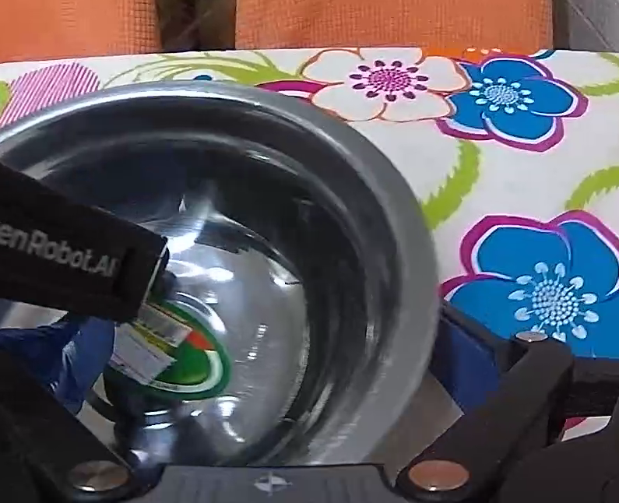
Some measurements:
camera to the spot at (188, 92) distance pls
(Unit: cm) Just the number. 15.3
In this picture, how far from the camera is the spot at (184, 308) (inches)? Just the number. 6.2
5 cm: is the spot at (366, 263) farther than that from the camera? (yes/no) yes
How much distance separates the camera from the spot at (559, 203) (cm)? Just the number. 20.0
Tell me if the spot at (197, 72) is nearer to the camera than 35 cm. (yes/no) yes
